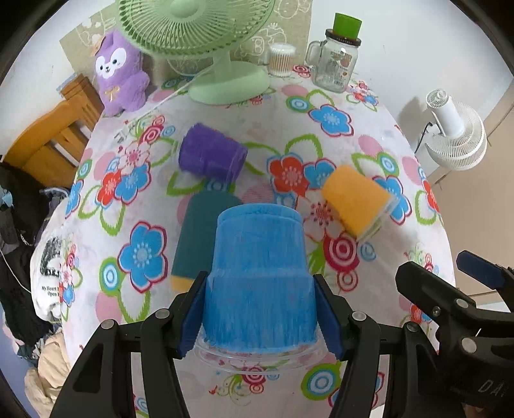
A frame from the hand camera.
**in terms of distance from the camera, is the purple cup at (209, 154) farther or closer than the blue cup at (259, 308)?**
farther

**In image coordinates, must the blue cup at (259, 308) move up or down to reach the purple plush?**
up

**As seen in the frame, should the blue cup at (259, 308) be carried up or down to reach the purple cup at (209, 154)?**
up

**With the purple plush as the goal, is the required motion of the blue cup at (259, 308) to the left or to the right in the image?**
left

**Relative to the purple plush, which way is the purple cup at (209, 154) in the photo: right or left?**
right

